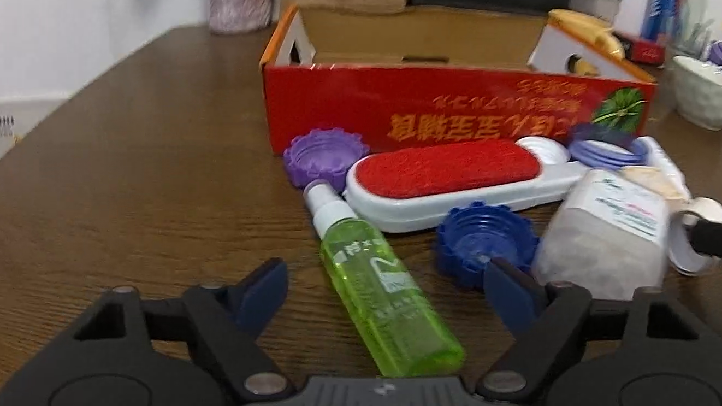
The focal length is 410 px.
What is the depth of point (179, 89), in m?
0.403
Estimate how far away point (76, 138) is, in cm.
30.6
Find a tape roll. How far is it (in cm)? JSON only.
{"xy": [684, 259], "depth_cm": 20.2}
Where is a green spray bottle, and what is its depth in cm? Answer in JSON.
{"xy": [402, 330], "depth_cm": 14.6}
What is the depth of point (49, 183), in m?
0.246
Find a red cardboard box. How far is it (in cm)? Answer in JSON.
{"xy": [420, 74], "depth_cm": 28.0}
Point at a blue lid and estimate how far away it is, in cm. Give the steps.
Location: (475, 234)
Edge pixels: (436, 238), (534, 255)
Span in the image = sqrt((534 - 436)^2 + (255 - 238)^2) = 99 px
Actual span ≈ 5.2 cm
Depth = focal length * actual span / span in the image = 410 * 5.2 / 99 = 21.5 cm
